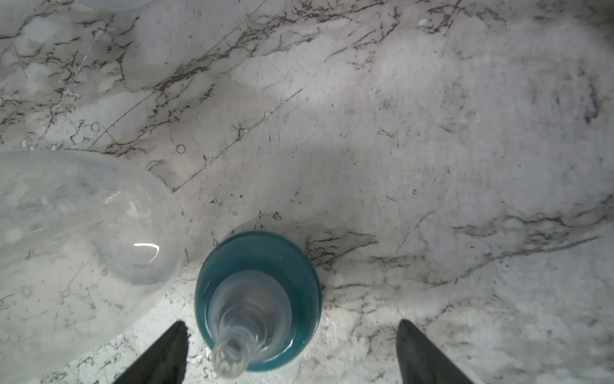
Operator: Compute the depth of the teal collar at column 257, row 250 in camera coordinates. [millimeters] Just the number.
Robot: 118
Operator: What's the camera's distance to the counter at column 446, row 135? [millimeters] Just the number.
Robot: 137
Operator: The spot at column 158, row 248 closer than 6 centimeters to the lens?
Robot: no
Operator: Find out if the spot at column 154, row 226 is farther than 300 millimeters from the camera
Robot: no
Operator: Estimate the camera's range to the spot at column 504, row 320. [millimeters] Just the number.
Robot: 137
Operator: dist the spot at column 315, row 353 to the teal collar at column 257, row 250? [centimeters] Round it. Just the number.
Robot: 7
